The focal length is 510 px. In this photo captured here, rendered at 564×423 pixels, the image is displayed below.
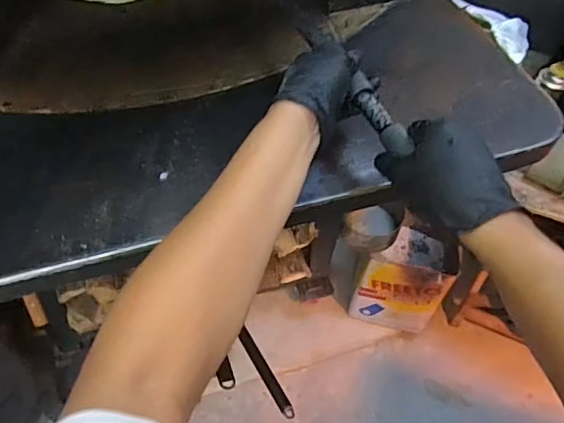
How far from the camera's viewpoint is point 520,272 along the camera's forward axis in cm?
36.1

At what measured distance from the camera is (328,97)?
45.1 centimetres

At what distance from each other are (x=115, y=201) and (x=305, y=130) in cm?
20.8

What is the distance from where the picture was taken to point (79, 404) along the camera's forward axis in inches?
11.75

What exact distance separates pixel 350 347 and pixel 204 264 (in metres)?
1.338

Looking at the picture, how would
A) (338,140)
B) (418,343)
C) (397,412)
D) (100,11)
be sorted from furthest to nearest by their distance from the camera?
(418,343) → (397,412) → (100,11) → (338,140)

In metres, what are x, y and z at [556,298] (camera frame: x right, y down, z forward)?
(0.170, 0.054, 0.347)

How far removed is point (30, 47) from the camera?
64.6 centimetres

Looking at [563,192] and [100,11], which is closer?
[100,11]

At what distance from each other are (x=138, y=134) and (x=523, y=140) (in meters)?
0.424

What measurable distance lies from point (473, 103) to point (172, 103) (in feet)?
1.181

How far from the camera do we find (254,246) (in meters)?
0.388

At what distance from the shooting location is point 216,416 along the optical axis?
144.1 centimetres

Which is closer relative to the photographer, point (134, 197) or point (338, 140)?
point (134, 197)

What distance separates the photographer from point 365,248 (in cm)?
133.9

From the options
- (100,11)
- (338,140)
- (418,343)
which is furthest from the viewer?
(418,343)

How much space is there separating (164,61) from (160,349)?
426 millimetres

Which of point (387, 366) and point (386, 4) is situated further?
point (387, 366)

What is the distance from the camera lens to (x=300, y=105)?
43.6 centimetres

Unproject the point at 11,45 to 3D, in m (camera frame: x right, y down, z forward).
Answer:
(-0.360, -0.221, 0.646)

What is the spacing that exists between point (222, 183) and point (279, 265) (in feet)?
3.236

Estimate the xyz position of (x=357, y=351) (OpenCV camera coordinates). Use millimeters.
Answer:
(220, 424, 1606)

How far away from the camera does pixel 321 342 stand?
1606mm
